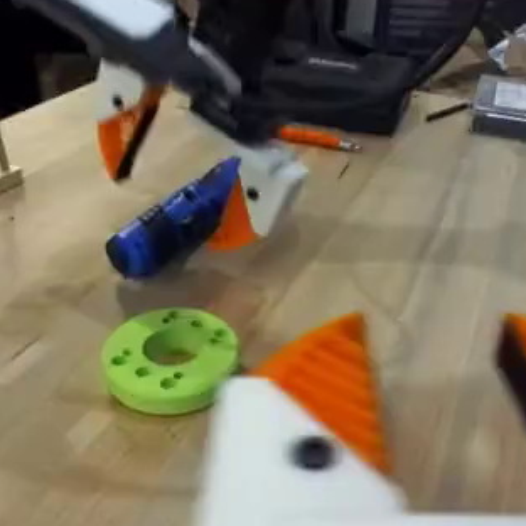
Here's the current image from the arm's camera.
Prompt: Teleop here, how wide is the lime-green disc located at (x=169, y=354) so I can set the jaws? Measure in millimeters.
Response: 84

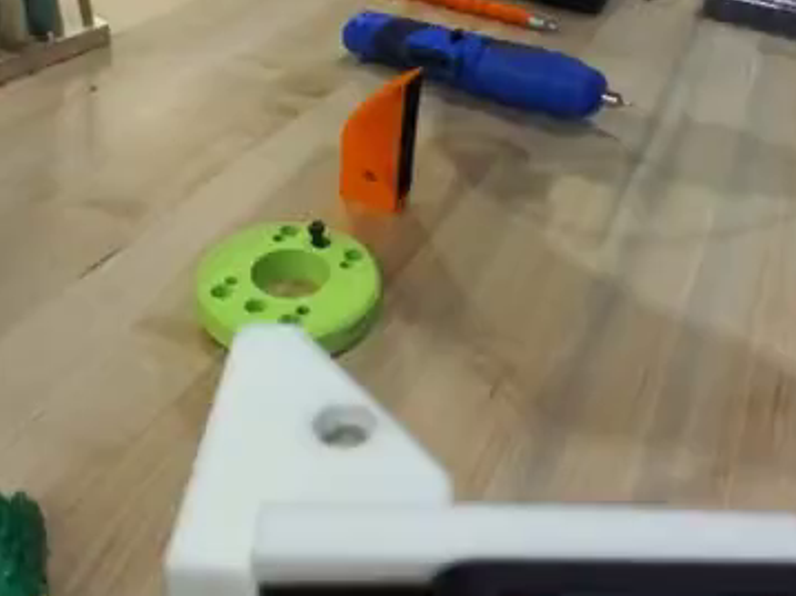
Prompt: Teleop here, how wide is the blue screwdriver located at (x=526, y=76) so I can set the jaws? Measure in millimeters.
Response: 42

